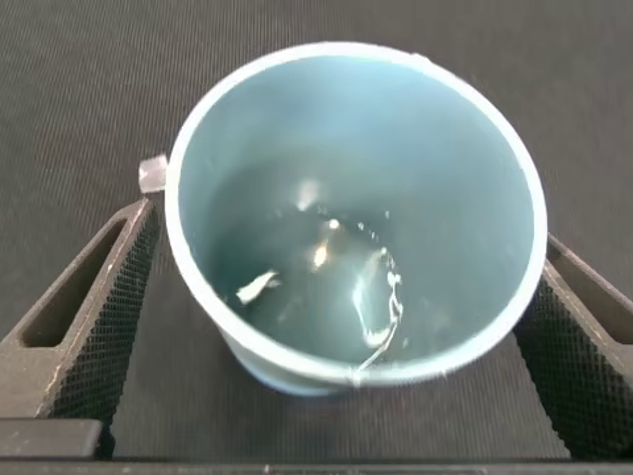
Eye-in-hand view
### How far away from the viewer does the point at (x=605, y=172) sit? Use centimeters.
20.7 cm or so.

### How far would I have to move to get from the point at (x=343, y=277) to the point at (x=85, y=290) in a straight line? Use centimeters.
Somewhere around 7.8 cm.

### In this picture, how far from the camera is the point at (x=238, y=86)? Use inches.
3.3 in or so.

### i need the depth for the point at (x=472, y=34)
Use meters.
Maybe 0.235 m.

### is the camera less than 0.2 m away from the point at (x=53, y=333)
Yes.

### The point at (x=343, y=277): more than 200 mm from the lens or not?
No.

